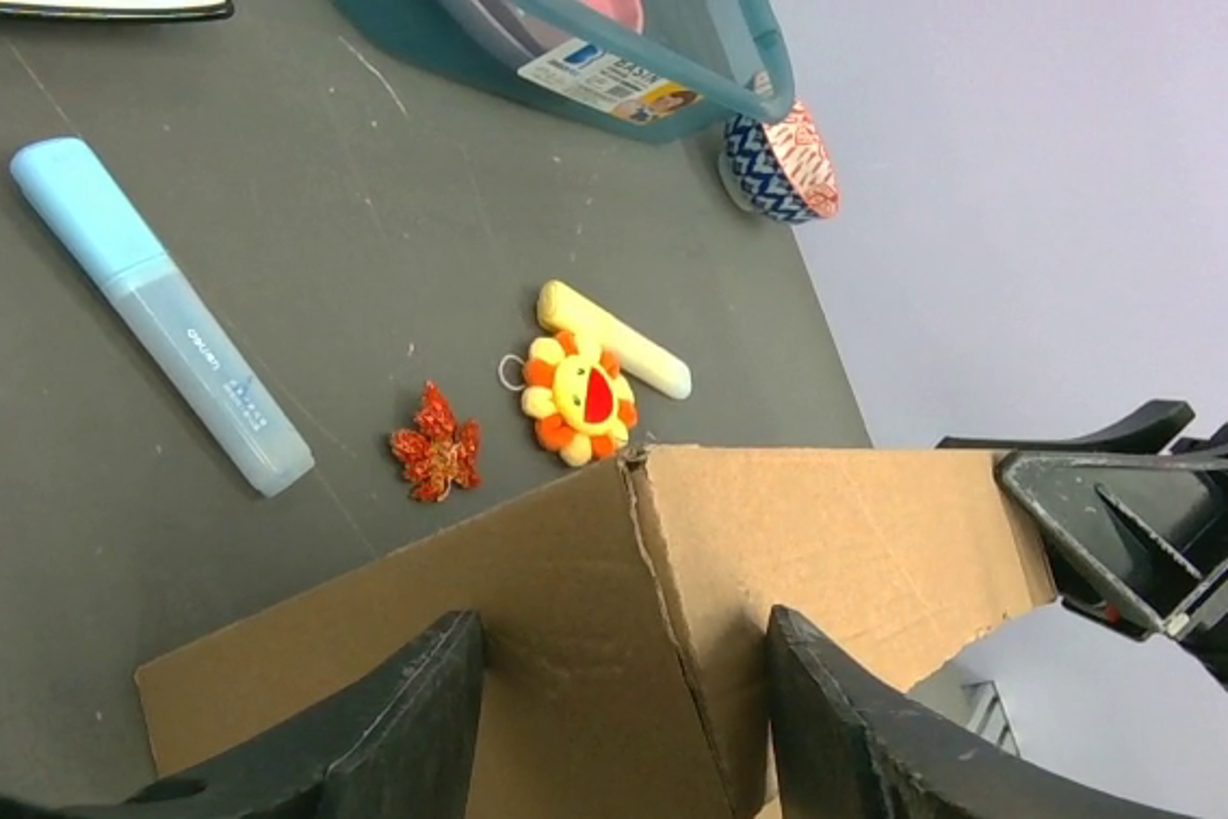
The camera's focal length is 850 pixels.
<question>How wide does the pale blue marker measure? I need it in centimeters. No need to be exact. Tell me briefly.</question>
<answer>Looks like 2 cm.</answer>
<question>Which of these is closer to the viewer: the red leaf charm or the smiling sunflower toy? Tell me briefly.</question>
<answer>I'd say the red leaf charm.</answer>
<question>Out of the yellow highlighter and the pale blue marker, which one is the farther away? Tell me briefly.</question>
<answer>Looks like the yellow highlighter.</answer>
